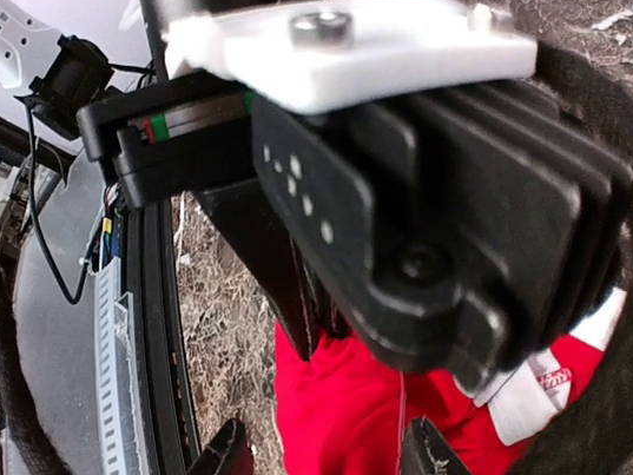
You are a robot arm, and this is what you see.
<question>What depth does the camera see the point at (162,97) at?
a: 307 mm
b: 86 mm
c: 163 mm
d: 46 mm</question>
<answer>b</answer>
<question>What depth does the camera see the point at (276,265) at?
a: 70 mm
b: 116 mm</question>
<answer>b</answer>
<question>What depth does the camera see the point at (601,30) at?
a: 147 mm
b: 83 mm</question>
<answer>a</answer>
<question>What depth does the camera see the point at (179,340) at?
a: 251 mm
b: 525 mm
c: 1101 mm
d: 120 mm</question>
<answer>a</answer>
<question>What depth does the camera see the point at (343,467) at?
a: 564 mm
b: 322 mm
c: 105 mm
d: 184 mm</question>
<answer>c</answer>
<question>What depth does the camera see the point at (34,57) at?
a: 267 mm
b: 61 mm
c: 163 mm
d: 100 mm</question>
<answer>a</answer>
<question>Find the distance between the point at (105,427) and the camera.
a: 483 mm
b: 869 mm
c: 268 mm</question>
<answer>c</answer>
<question>Now find how far the point at (276,265) is from the point at (34,57).
a: 322 mm
b: 227 mm
c: 458 mm
d: 651 mm</question>
<answer>a</answer>
